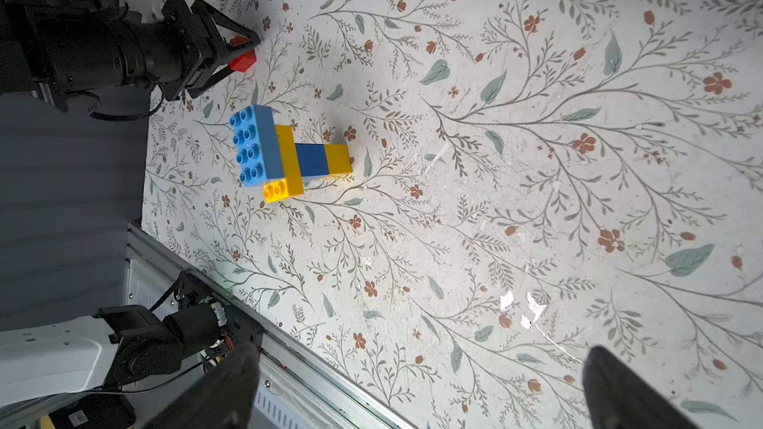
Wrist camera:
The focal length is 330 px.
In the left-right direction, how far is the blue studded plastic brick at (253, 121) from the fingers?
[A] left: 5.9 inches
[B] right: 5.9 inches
[A]
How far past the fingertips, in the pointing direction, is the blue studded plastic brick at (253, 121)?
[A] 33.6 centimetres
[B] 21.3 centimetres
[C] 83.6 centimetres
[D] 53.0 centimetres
[B]
